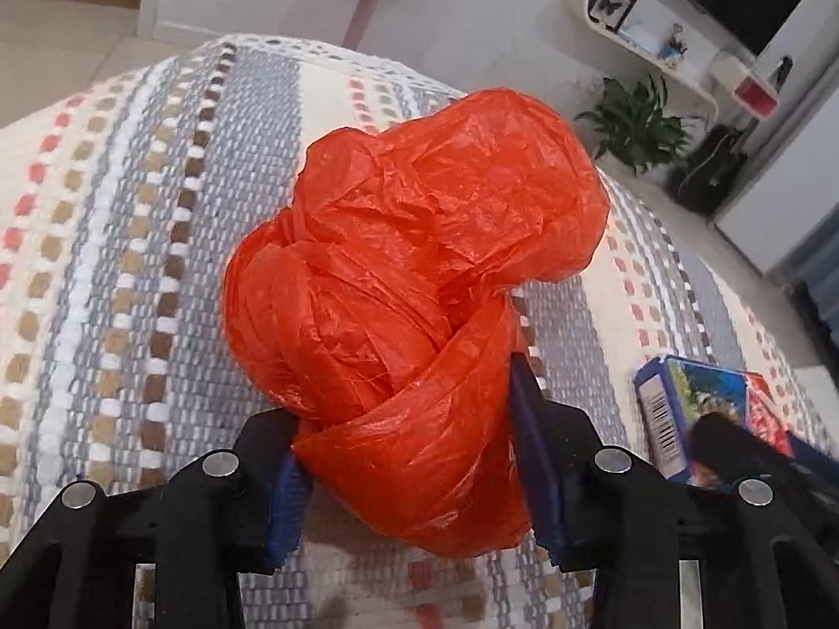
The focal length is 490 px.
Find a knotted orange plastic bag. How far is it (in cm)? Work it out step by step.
Position in the image: (420, 296)
Edge pixels: (229, 260), (520, 334)
Span in the image = √((520 − 229)² + (334 − 260)²) = 300 px
True span ≈ 7.2 cm
Depth = focal length × true span ÷ span in the image = 490 × 7.2 ÷ 300 = 11.8 cm
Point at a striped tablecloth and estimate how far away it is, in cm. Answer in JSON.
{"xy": [45, 328], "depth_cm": 10.8}
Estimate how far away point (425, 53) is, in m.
1.683
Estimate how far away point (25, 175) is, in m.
0.127
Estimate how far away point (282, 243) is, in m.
0.114
